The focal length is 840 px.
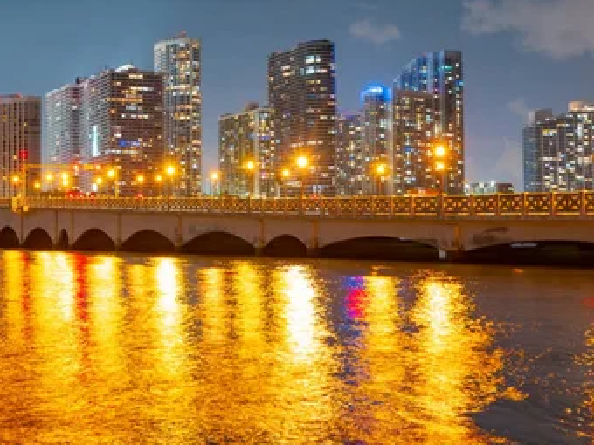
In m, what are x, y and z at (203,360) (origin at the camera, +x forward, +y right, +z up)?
(17.96, -2.00, -2.95)

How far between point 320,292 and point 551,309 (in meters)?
9.93

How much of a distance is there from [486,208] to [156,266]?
72.0 feet

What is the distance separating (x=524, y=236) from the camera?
4668cm

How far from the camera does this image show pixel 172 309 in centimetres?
2840

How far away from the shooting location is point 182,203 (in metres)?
75.6

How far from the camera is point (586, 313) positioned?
87.1 feet

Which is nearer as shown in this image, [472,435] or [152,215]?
[472,435]

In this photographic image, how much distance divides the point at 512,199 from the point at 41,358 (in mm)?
35473

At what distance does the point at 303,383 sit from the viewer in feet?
50.5

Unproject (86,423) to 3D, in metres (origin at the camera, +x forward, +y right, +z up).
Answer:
(12.40, -3.11, -2.96)

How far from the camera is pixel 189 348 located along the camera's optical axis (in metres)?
19.7

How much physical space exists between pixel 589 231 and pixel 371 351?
28.5 meters

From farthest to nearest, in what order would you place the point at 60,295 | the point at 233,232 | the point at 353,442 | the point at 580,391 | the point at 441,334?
the point at 233,232 > the point at 60,295 > the point at 441,334 > the point at 580,391 > the point at 353,442

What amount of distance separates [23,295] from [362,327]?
59.6 feet

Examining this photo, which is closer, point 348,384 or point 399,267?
point 348,384

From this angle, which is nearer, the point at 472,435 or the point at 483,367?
the point at 472,435

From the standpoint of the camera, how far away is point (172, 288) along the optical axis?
37.5m

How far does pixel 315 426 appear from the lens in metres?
12.1

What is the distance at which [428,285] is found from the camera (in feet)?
121

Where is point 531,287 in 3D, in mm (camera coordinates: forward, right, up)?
(36220, 10074, -2766)

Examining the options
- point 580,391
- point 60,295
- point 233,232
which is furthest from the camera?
point 233,232

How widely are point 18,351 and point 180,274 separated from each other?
27490mm
